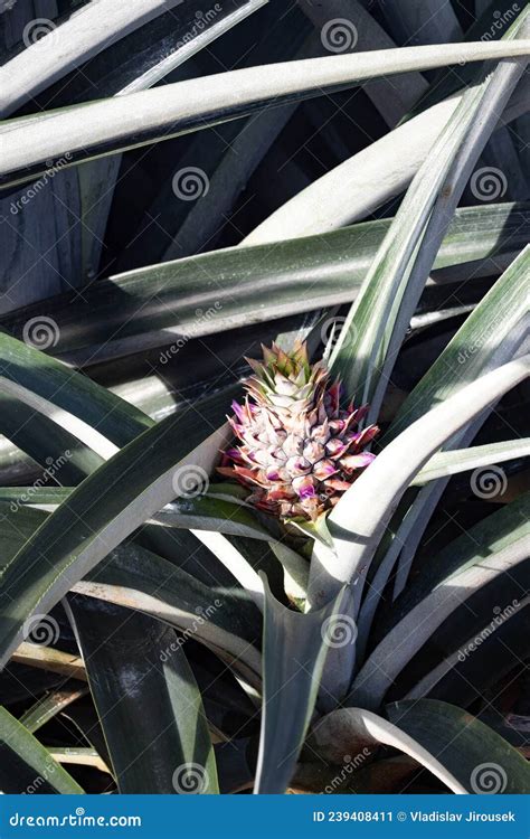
Give me the depth of the long green leaf @ (290,684). Answer in millimetres.
Answer:
945 millimetres.
